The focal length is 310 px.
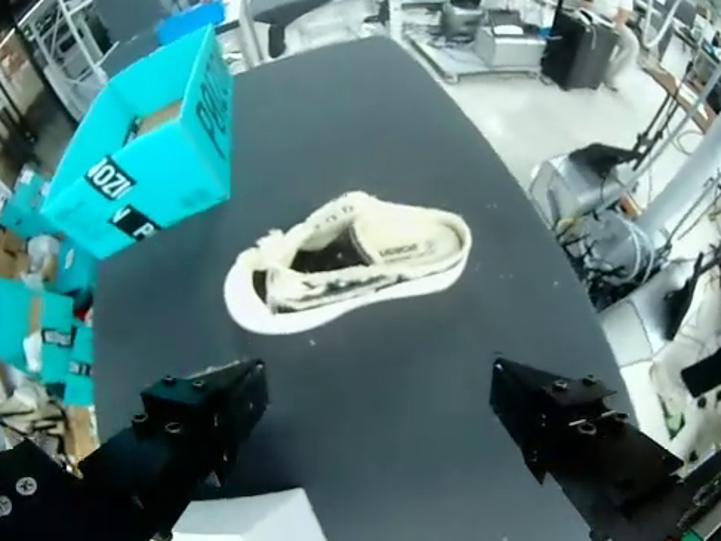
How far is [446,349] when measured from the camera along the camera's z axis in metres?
0.30

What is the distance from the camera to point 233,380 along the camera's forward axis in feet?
0.27

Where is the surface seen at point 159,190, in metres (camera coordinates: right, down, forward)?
(-0.272, -0.103, 0.348)

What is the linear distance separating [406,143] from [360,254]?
241 mm

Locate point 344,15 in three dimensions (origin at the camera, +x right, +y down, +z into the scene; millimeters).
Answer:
(-182, -2234, 2087)

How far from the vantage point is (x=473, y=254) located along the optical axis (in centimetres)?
34.5

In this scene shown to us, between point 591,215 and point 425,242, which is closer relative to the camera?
point 425,242

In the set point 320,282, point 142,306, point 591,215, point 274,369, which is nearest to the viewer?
point 320,282

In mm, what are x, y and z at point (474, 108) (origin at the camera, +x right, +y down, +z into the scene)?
(619, -884, 1474)

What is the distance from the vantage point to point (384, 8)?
39.58 inches

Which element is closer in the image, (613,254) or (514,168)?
(613,254)

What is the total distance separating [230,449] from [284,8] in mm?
1343

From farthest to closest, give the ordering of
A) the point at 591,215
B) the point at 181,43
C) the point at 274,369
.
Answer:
1. the point at 591,215
2. the point at 181,43
3. the point at 274,369

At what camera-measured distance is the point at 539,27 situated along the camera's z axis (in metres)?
1.38

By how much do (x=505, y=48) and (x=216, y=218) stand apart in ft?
6.30

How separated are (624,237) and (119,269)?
52.70 inches

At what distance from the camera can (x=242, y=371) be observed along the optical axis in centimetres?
8.9

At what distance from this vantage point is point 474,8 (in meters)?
1.55

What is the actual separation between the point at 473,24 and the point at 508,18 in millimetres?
411

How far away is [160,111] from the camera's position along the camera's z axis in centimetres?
56.7

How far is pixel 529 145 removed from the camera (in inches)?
52.60

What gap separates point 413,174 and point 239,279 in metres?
0.26

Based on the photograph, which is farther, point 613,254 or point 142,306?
point 613,254
